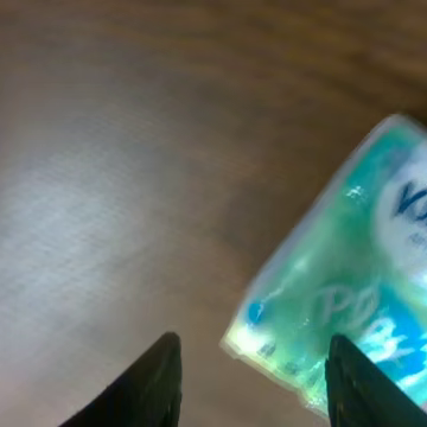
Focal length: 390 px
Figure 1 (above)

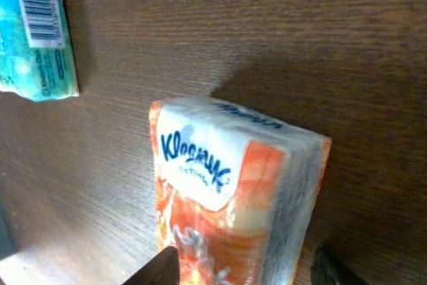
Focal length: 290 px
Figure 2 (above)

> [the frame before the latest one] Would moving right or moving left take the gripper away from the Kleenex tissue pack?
left
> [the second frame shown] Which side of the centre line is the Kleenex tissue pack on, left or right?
left
